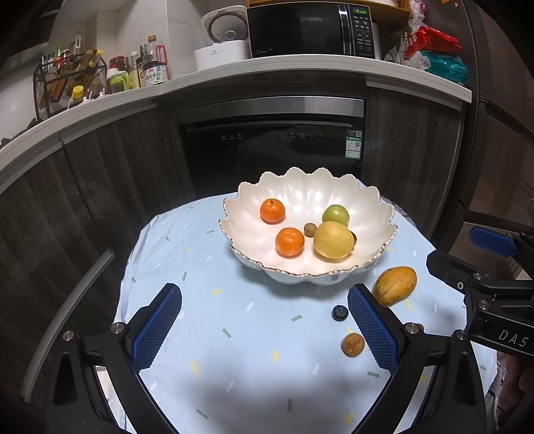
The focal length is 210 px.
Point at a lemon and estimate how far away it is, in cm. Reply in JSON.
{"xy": [332, 238], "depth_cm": 27.8}
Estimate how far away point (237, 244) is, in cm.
29.0
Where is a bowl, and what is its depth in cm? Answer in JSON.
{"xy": [304, 195], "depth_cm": 42.5}
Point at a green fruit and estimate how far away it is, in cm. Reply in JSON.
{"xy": [336, 213], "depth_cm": 32.4}
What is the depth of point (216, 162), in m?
0.67
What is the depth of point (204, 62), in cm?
63.0
